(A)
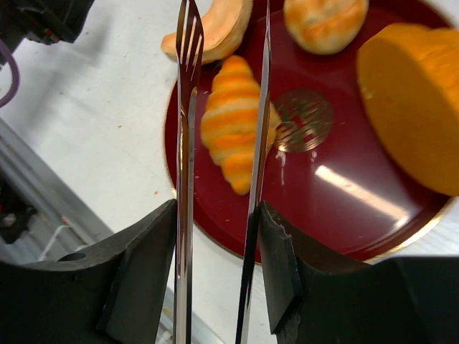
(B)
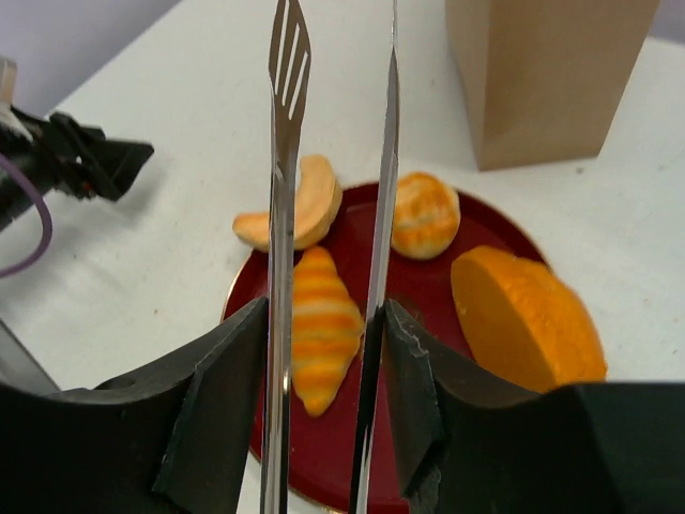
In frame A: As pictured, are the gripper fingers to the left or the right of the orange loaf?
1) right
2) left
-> 2) left
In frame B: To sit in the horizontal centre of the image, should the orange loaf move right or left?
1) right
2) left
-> 2) left
